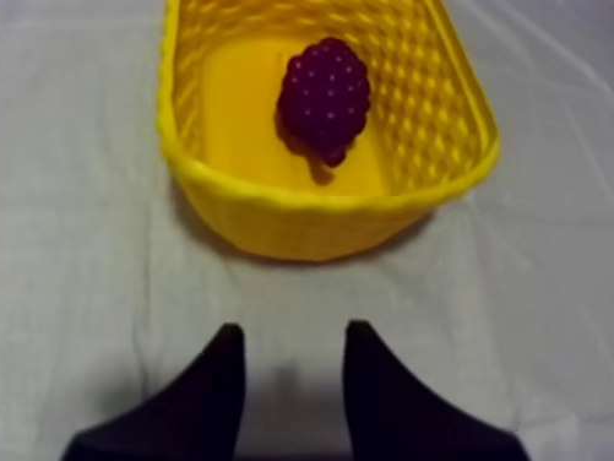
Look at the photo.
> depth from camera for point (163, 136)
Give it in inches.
It's roughly 7.7 inches from the lens.
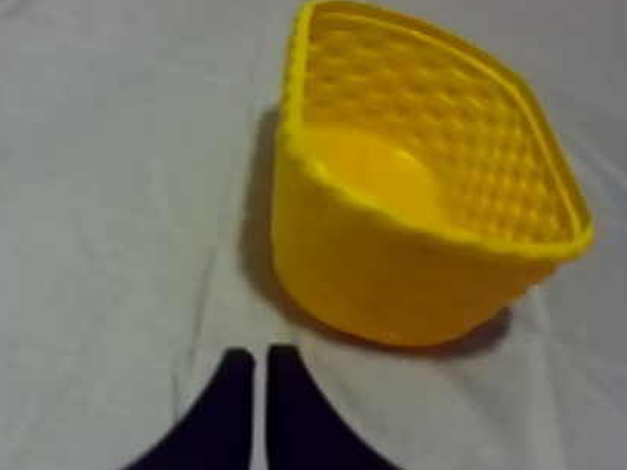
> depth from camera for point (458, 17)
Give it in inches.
It's roughly 23.9 inches from the lens.
